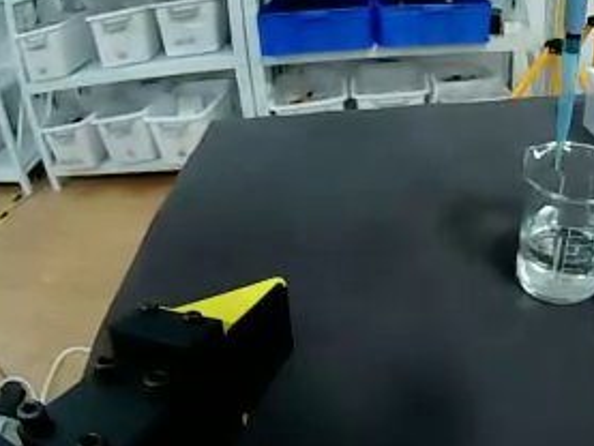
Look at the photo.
(1) Point <183, 333> further away than point <183, 76>? (yes/no)
Solution: No
(2) Would you say point <320, 103> is behind point <297, 134>, depth-wise, from the camera's view? (yes/no)
Solution: Yes
(3) What's the camera's distance to point <213, 292>?
Solution: 0.308 m from the camera.
(4) How much distance separates the camera from point <149, 344>?
Solution: Its depth is about 0.081 m.
(5) How far is point <320, 103> located from point <213, 292>?
Solution: Around 1.455 m.
(6) What depth does the camera see point <451, 168> at?
Solution: Approximately 0.383 m.
(7) What distance is there between point <451, 168> and point <183, 76>?
Solution: ~1.905 m
